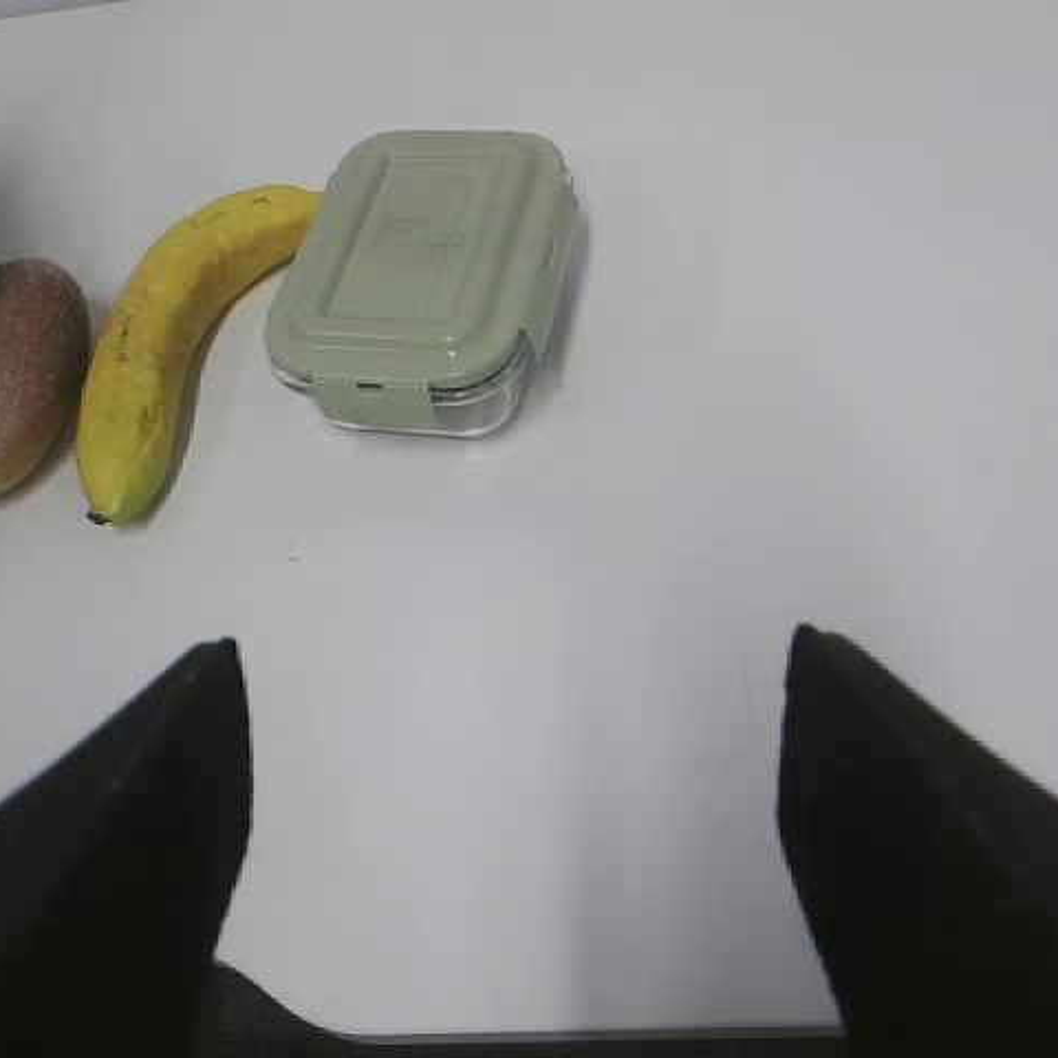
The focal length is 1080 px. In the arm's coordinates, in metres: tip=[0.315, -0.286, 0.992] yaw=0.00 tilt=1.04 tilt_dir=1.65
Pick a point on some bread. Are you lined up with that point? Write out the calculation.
Bread: at (1, 375)
Going straight down, the gripper lands at: (603, 1033)
Offset right in the image ≈ -0.223 m
Offset up in the image ≈ 0.238 m
Image right, in the arm's axes = (cos(yaw), sin(yaw)) = (cos(0.00), sin(0.00)) = (1.000, 0.000)
Image up, in the arm's axes = (-sin(yaw), cos(yaw)) = (0.000, 1.000)
Move = offset right × image right + offset up × image up = -0.223 × (1.000, 0.000) + 0.238 × (0.000, 1.000) = (-0.223, 0.238) m
Goal = tip + move = (0.315, -0.286) + (-0.223, 0.238) = (0.092, -0.048) m
Length of the move = √((-0.223)² + 0.238²) = 0.326 m
Lined up (within 0.02 m)? 0.326 ≥ 0.02, so no
